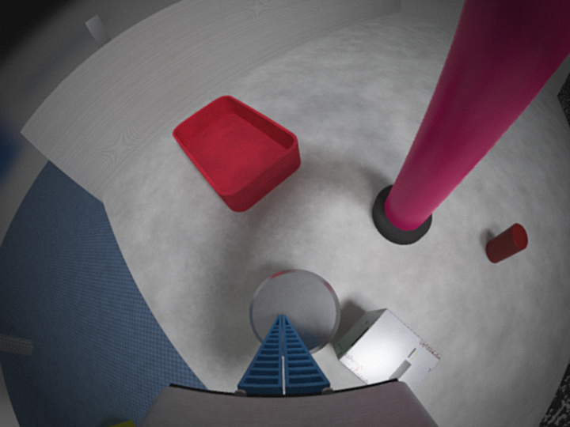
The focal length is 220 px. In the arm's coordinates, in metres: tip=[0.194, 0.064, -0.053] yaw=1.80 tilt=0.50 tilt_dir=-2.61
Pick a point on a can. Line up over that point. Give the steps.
Can: pixel (299, 305)
Going straight down, the gripper lands at: (282, 318)
Error right in the image ≈ 0.014 m
Error up in the image ≈ 0.010 m
Image right, in the arm's axes = (cos(yaw), sin(yaw)) = (cos(1.80), sin(1.80)) = (-0.227, 0.974)
Image up, in the arm's axes = (-sin(yaw), cos(yaw)) = (-0.974, -0.227)
Move = error right * image right + error up * image up = 0.014 * (-0.227, 0.974) + 0.010 * (-0.974, -0.227) = (-0.013, 0.011) m
Goal = tip + move = (0.194, 0.064) + (-0.013, 0.011) = (0.181, 0.075) m
Length of the move = sqrt((-0.013)^2 + 0.011^2) = 0.017 m
Lined up already (within 0.02 m)? 0.017 < 0.02, so yes
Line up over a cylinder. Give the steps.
Cylinder: pixel (507, 243)
Going straight down, the gripper lands at: (282, 318)
Error right in the image ≈ 0.299 m
Error up in the image ≈ 0.043 m
Image right, in the arm's axes = (cos(yaw), sin(yaw)) = (cos(1.80), sin(1.80)) = (-0.227, 0.974)
Image up, in the arm's axes = (-sin(yaw), cos(yaw)) = (-0.974, -0.227)
Move = error right * image right + error up * image up = 0.299 * (-0.227, 0.974) + 0.043 * (-0.974, -0.227) = (-0.110, 0.281) m
Goal = tip + move = (0.194, 0.064) + (-0.110, 0.281) = (0.084, 0.345) m
Length of the move = sqrt((-0.110)^2 + 0.281^2) = 0.302 m
Lined up already (within 0.02 m)? 0.302 >= 0.02, so no
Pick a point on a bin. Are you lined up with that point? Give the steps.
Bin: pixel (238, 150)
Going straight down, the gripper lands at: (282, 318)
Error right in the image ≈ -0.094 m
Error up in the image ≈ 0.286 m
Image right, in the arm's axes = (cos(yaw), sin(yaw)) = (cos(1.80), sin(1.80)) = (-0.227, 0.974)
Image up, in the arm's axes = (-sin(yaw), cos(yaw)) = (-0.974, -0.227)
Move = error right * image right + error up * image up = -0.094 * (-0.227, 0.974) + 0.286 * (-0.974, -0.227) = (-0.257, -0.156) m
Goal = tip + move = (0.194, 0.064) + (-0.257, -0.156) = (-0.063, -0.092) m
Length of the move = sqrt((-0.257)^2 + (-0.156)^2) = 0.301 m
Lined up (within 0.02 m)? 0.301 >= 0.02, so no
